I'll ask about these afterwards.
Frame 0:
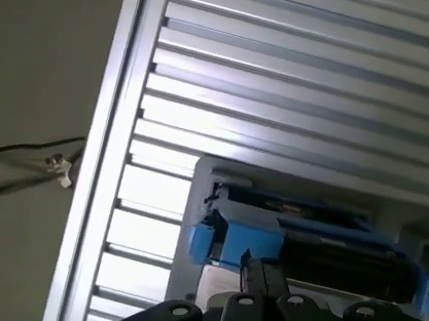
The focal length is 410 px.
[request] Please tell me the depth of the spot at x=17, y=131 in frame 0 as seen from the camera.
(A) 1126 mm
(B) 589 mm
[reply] (A) 1126 mm
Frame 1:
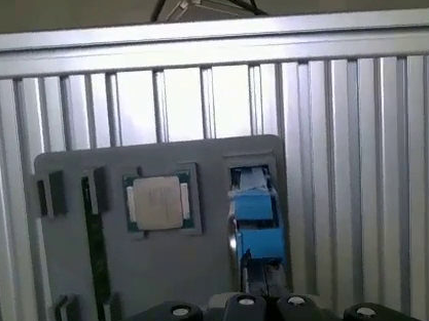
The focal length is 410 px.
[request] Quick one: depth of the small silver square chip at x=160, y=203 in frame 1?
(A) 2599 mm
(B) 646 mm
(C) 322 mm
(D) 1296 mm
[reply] (C) 322 mm
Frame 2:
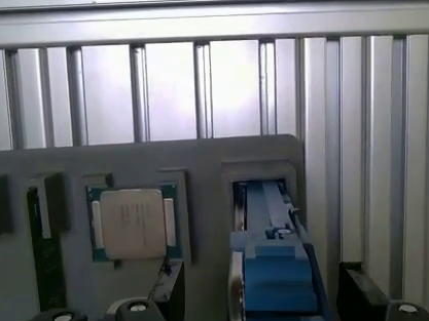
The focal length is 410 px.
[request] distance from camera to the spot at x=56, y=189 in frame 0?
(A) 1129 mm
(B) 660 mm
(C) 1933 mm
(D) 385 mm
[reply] (A) 1129 mm
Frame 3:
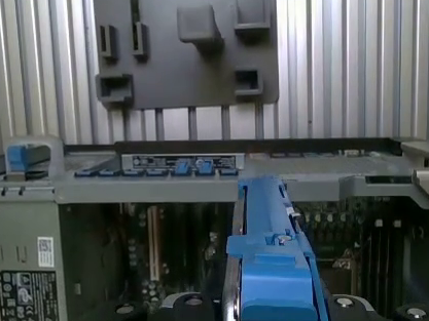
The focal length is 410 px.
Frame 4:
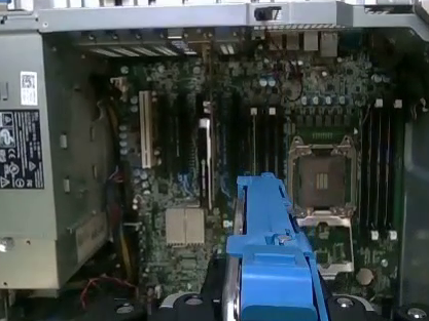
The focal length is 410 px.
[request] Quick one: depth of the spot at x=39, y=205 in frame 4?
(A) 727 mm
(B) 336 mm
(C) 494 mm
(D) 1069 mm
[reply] (B) 336 mm
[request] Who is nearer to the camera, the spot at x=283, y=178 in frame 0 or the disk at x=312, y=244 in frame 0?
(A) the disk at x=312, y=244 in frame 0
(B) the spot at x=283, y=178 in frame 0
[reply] (A) the disk at x=312, y=244 in frame 0
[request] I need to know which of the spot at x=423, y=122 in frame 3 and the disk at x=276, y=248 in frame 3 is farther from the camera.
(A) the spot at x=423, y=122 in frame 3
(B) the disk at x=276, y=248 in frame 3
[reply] (A) the spot at x=423, y=122 in frame 3
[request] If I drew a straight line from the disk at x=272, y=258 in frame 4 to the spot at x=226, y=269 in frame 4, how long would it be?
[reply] 17 mm
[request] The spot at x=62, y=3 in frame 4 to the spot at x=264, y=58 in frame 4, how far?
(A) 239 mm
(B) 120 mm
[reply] (A) 239 mm
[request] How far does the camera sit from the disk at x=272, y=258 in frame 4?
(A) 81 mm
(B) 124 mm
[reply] (B) 124 mm
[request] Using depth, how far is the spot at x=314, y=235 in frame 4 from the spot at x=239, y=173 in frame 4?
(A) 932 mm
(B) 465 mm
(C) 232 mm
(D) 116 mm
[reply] (D) 116 mm
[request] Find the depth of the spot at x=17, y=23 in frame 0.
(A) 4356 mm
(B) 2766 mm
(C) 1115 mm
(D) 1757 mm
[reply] (C) 1115 mm
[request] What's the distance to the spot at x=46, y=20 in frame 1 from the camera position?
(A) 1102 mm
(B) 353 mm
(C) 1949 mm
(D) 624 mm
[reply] (A) 1102 mm
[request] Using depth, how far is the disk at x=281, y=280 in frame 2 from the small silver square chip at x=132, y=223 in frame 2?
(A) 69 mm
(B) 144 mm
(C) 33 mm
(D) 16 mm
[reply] (B) 144 mm
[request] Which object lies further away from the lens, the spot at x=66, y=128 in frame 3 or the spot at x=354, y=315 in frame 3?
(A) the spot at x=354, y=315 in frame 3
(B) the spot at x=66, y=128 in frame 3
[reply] (B) the spot at x=66, y=128 in frame 3
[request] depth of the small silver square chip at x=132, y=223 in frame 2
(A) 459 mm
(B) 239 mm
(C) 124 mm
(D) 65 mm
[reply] (B) 239 mm
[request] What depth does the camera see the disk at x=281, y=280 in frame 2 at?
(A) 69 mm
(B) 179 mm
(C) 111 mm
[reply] (C) 111 mm
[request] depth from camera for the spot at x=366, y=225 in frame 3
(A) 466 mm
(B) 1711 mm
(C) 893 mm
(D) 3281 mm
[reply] (A) 466 mm
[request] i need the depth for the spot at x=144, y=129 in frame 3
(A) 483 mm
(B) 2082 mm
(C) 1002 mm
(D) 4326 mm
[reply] (A) 483 mm
